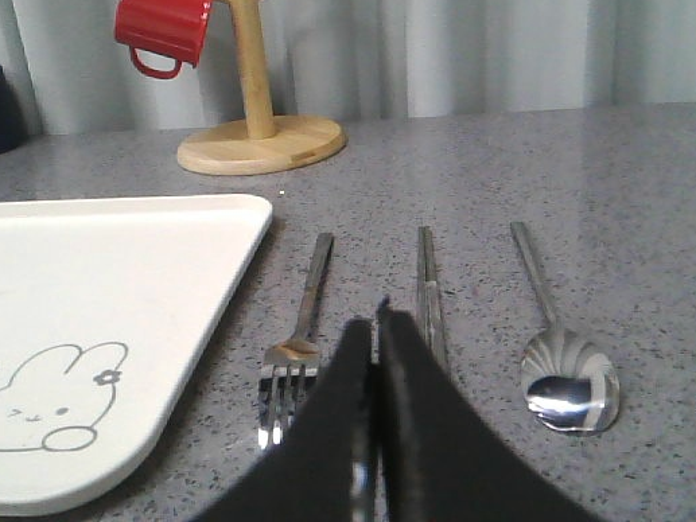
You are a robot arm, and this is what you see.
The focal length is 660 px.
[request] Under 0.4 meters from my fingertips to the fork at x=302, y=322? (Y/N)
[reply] Y.
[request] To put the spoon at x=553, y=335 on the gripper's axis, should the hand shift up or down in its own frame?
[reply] Down.
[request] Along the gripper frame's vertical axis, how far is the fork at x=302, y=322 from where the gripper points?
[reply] Down: 0.105 meters.
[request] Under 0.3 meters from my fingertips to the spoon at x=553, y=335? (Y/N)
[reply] Y.
